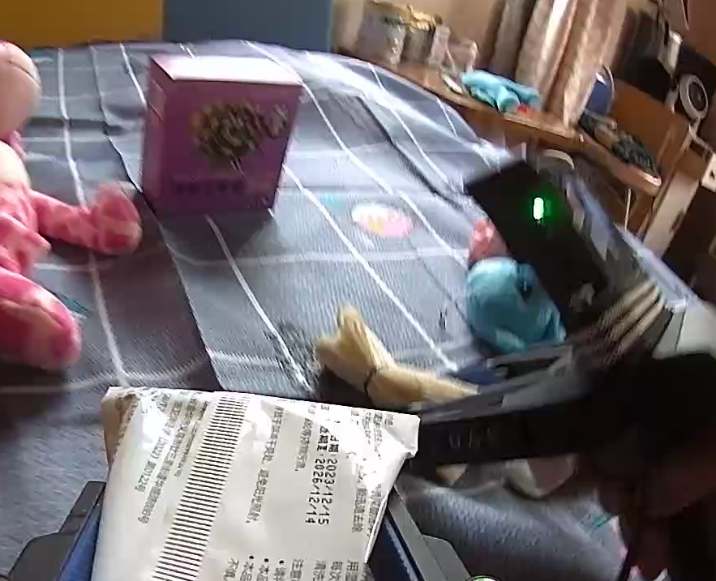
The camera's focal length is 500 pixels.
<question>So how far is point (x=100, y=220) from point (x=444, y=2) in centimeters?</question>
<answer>Point (x=100, y=220) and point (x=444, y=2) are 152.5 cm apart.</answer>
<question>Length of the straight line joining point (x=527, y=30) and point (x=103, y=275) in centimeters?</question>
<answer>The Euclidean distance from point (x=527, y=30) to point (x=103, y=275) measures 177.0 cm.</answer>
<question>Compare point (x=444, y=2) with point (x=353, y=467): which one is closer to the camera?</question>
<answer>Between point (x=444, y=2) and point (x=353, y=467), the one more in the foreground is point (x=353, y=467).</answer>
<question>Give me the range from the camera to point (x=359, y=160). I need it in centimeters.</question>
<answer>By my estimate, point (x=359, y=160) is 56.7 cm from the camera.</answer>
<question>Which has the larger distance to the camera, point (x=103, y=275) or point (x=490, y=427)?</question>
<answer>Between point (x=490, y=427) and point (x=103, y=275), the one that lies farther from the camera is point (x=103, y=275).</answer>
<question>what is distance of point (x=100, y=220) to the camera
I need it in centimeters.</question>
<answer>In this image, the depth of point (x=100, y=220) is roughly 28.4 cm.</answer>
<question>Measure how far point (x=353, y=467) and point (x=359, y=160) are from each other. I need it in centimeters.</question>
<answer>Going straight from point (x=353, y=467) to point (x=359, y=160) covers 49.6 cm.</answer>
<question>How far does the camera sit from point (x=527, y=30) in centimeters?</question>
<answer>Along the camera's viewing axis, point (x=527, y=30) is 155.6 cm out.</answer>
